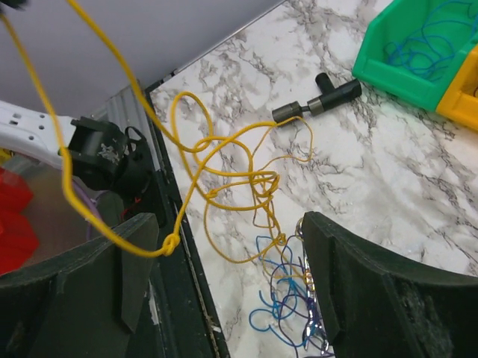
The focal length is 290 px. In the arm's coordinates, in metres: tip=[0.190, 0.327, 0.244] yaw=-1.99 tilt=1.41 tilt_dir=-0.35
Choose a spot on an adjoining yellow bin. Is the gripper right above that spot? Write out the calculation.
Adjoining yellow bin: at (458, 104)
Going straight down, the gripper lands at: (311, 291)
Offset right in the image ≈ 0.193 m
Offset up in the image ≈ 0.173 m
Image right, in the arm's axes = (cos(yaw), sin(yaw)) = (cos(-1.99), sin(-1.99)) = (-0.407, -0.913)
Image up, in the arm's axes = (-sin(yaw), cos(yaw)) = (0.913, -0.407)
Move = offset right · image right + offset up · image up = 0.193 · (-0.407, -0.913) + 0.173 · (0.913, -0.407) = (0.079, -0.247) m
New position = tip + move = (0.190, 0.327) + (0.079, -0.247) = (0.269, 0.080) m
Length of the move = √(0.079² + (-0.247)²) = 0.259 m
Lined up (within 0.02 m)? 0.259 ≥ 0.02, so no
